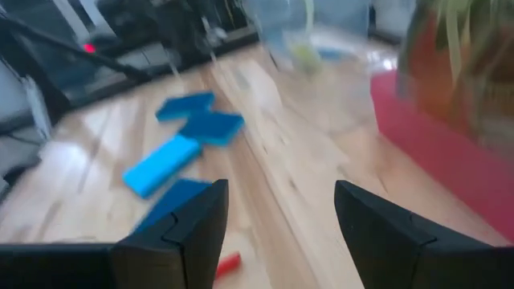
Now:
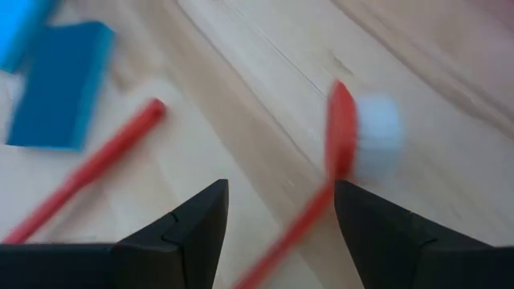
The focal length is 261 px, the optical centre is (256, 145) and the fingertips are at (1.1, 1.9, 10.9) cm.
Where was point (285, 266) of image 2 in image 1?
out of view
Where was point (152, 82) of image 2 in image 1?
[238, 238]
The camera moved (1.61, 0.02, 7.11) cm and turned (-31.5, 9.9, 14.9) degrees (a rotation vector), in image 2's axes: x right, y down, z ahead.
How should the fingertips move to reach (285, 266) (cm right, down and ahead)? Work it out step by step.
Match in image 1: out of view, so can't triangulate
Depth ≈ 13.9 cm
Right of the camera = (x - centre x) · depth / focal length = (285 - 256) · 13.9 / 261 = 1.5 cm
Down from the camera = (y - centre y) · depth / focal length = (266 - 145) · 13.9 / 261 = 6.4 cm
From the fingertips = (right, down, depth) - fingertips = (1.5, 6.4, 13.9) - (1.1, 1.9, 10.9) = (0.4, 4.5, 3.0) cm
Would the fingertips close on that exact spot? no
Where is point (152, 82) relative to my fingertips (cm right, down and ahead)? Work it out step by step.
Match in image 1: (238, 238)
Lens distortion: small
Without the rotation = (238, 238) rotated by (31.5, -9.9, -14.9) degrees = (198, 99)
Parallax in x = 198 - 152 = 46 px
Pixels from centre = 198 - 256 = -58 px
Depth = (focal length · move right - pixels from centre · move ahead) / parallax = (261 · 1.61 - (-58) · 7.11) / 46 = (420.21 - (-412.38)) / 46 = 832.59 / 46 = 18.1 cm
Right of the camera = (x - centre x) · depth / focal length = (152 - 256) · 18.1 / 261 = -7.2 cm
Down from the camera = (y - centre y) · depth / focal length = (82 - 145) · 18.1 / 261 = -4.4 cm
From the fingertips = (right, down, depth) - fingertips = (-7.2, -4.4, 18.1) - (1.1, 1.9, 10.9) = (-8.3, -6.3, 7.2) cm
Would the fingertips close on that exact spot? no
